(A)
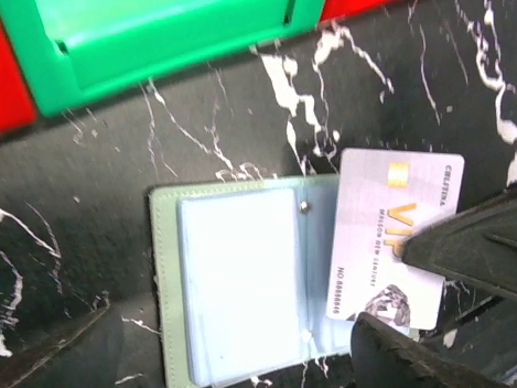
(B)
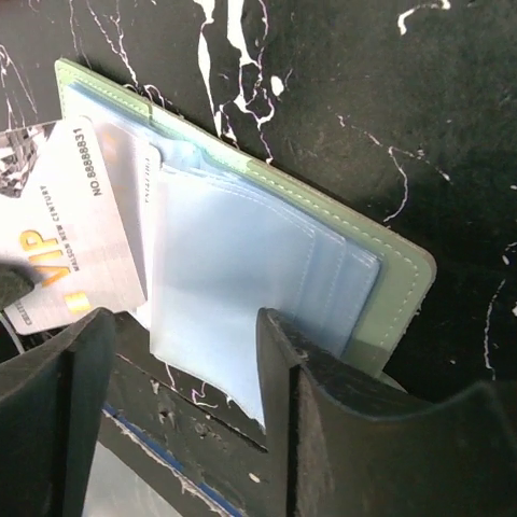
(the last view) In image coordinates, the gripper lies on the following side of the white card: right.
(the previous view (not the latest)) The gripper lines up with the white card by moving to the right.
